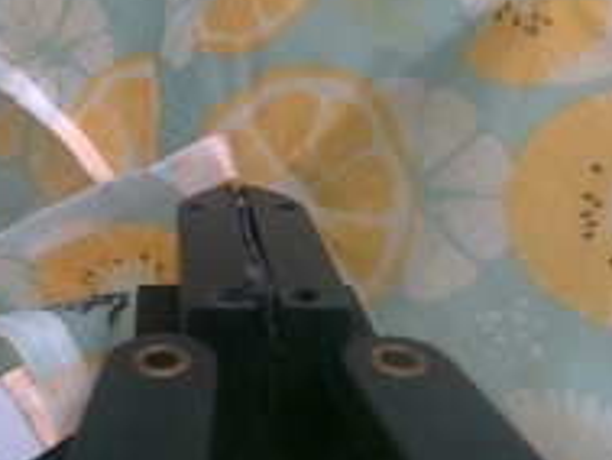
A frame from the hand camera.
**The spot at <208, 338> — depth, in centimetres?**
About 8.5 centimetres

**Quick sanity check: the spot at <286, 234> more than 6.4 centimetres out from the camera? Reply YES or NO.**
YES

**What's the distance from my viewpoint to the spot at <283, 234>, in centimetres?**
About 11.2 centimetres

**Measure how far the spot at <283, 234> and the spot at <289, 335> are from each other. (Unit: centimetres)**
About 2.8 centimetres

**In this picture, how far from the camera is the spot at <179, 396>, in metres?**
About 0.067 metres

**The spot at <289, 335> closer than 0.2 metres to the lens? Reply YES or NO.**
YES

